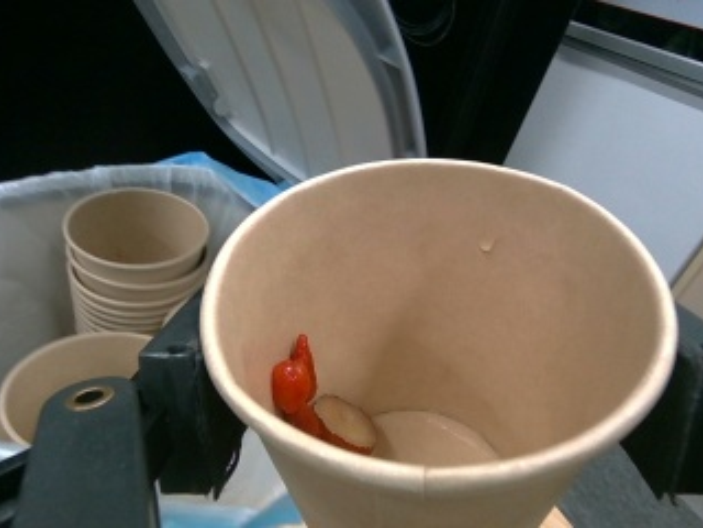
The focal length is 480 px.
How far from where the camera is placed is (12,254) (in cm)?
27.3

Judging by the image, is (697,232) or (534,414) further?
(697,232)

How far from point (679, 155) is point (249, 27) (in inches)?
53.03

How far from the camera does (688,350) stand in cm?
6.7

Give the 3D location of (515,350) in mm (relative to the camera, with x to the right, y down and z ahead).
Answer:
(41, 22, 118)

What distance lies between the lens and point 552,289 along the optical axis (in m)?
0.098

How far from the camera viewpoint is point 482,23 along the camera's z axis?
123.0 centimetres

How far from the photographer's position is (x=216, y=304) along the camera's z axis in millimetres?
74

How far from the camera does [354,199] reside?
0.105m

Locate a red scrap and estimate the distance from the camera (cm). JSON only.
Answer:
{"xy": [293, 386], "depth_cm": 9.6}

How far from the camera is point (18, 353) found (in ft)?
0.975

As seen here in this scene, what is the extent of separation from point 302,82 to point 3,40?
2.620ft

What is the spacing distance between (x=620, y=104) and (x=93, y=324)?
4.795ft

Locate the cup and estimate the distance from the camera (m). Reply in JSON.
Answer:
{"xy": [442, 331], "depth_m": 0.137}

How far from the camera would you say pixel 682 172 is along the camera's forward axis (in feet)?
3.924

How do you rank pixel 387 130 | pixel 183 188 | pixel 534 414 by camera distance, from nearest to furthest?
pixel 534 414
pixel 387 130
pixel 183 188

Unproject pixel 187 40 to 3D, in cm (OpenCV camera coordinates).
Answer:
(-9.2, -12.6, 27.3)

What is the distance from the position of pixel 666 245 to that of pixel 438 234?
56.01 inches

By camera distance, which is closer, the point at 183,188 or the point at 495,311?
the point at 495,311
